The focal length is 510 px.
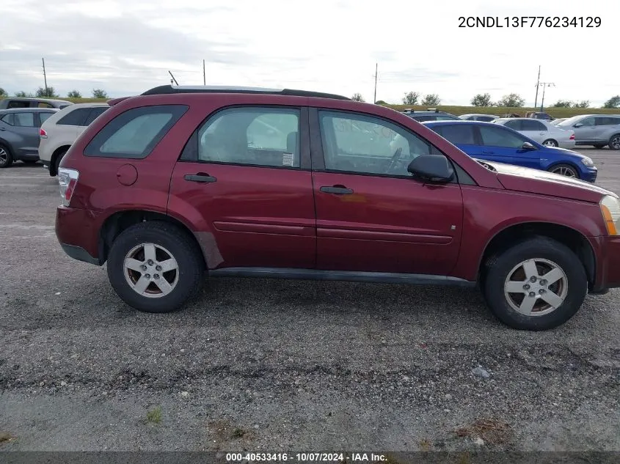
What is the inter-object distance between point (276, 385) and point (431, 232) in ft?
5.21

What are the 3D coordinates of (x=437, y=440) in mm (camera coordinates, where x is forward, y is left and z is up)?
(2584, -646, -1058)

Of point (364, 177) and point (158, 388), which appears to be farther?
point (364, 177)

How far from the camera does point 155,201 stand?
3.85m

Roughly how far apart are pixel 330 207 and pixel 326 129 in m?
0.61

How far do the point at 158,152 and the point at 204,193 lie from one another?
19.7 inches

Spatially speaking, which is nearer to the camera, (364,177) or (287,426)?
(287,426)

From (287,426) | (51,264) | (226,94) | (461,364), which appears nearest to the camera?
(287,426)

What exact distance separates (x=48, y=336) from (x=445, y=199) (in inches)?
120

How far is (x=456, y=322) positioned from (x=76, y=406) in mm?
2717

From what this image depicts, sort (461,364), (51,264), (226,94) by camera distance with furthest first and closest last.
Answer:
(51,264)
(226,94)
(461,364)

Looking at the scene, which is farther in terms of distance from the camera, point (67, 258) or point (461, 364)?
point (67, 258)

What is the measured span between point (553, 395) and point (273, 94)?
285 centimetres

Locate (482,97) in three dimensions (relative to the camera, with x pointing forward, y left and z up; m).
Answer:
(78.75, -26.58, 20.69)

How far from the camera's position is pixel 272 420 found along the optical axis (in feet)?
8.96

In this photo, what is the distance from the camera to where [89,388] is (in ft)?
9.93

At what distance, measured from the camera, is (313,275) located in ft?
12.9

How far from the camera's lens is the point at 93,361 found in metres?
3.34

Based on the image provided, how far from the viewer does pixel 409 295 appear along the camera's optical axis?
457 centimetres

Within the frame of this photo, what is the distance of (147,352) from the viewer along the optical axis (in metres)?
3.45

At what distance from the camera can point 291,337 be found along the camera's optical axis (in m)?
3.71

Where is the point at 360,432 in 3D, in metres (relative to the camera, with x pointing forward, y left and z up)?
(2.64, -0.26, -1.03)

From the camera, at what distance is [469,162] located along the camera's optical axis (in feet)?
12.5
